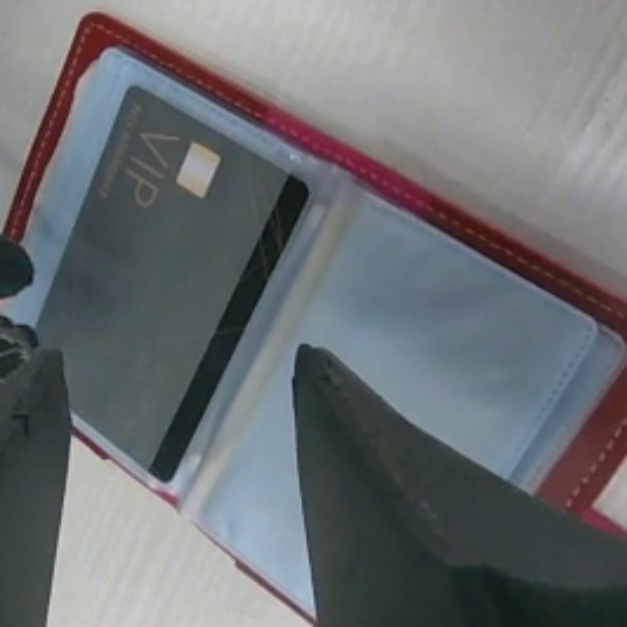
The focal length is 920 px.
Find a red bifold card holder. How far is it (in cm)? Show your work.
Pixel: (201, 229)
Edge pixels: (198, 524), (396, 173)
Size in pixels = √((396 − 198)² + (524 − 173)²) = 403 px
Physical size ≈ 9.8 cm
Depth = focal length × physical size / size in pixels = 920 × 9.8 / 403 = 22.4 cm
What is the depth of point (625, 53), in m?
0.17
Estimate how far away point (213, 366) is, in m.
0.22
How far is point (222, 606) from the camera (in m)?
0.24
